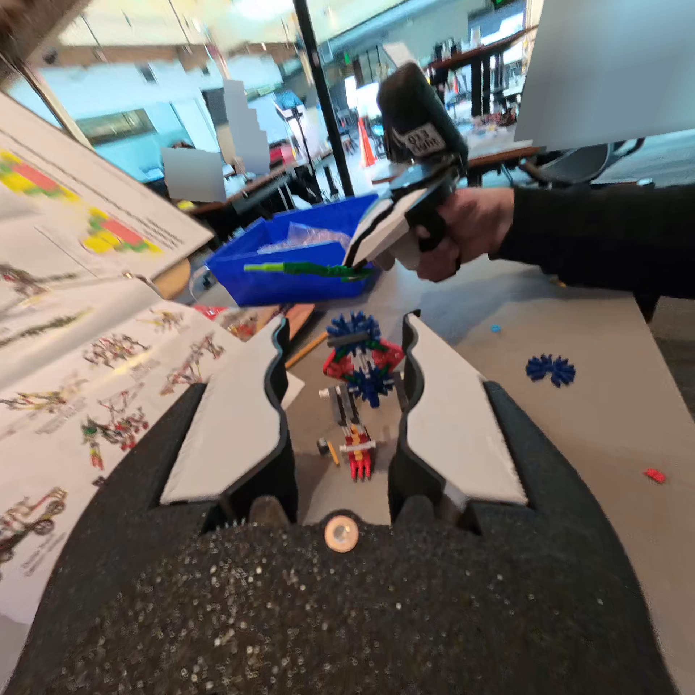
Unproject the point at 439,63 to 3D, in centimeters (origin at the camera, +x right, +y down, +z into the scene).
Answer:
(59.5, -183.7, 188.4)

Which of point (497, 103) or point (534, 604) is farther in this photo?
point (497, 103)

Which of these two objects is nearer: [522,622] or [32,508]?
[522,622]

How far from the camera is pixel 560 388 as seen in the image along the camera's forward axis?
25.8cm

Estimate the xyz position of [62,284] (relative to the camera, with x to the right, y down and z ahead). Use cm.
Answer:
(-23.0, -5.1, 23.6)

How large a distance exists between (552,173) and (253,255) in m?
0.451

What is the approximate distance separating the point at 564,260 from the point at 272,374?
36.9 centimetres

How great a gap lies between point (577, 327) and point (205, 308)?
63.0cm

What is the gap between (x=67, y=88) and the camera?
4.786m

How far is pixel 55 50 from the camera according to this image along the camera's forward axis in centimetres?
458.4

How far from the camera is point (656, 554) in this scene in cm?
16.6

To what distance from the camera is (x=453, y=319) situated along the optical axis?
0.370 metres

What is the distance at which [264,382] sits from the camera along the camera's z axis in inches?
3.58

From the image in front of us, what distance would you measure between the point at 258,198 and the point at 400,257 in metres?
2.447

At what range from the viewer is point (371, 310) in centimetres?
43.9

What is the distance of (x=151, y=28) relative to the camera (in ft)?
16.043
